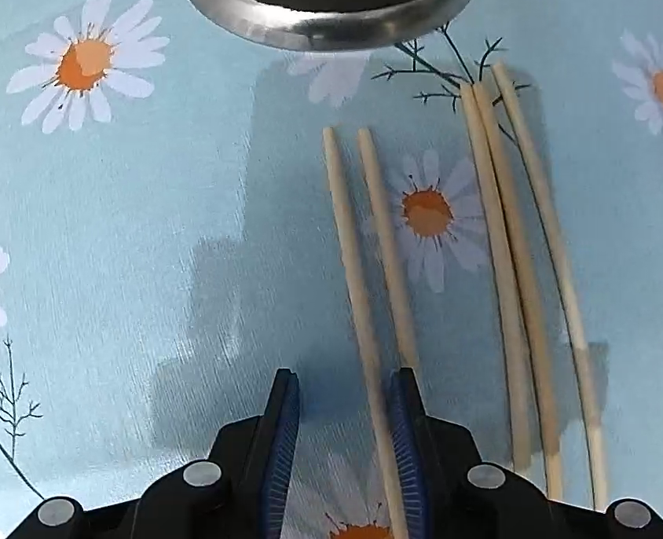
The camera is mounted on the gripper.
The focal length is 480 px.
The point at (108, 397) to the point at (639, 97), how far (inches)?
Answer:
8.6 in.
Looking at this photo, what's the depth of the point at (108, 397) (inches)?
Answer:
5.0 in.
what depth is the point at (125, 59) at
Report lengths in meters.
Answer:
0.148 m.
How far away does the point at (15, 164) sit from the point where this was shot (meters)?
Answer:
0.138 m.
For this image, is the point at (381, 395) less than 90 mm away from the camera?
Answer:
No.
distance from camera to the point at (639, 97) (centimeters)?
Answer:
15.8 cm.
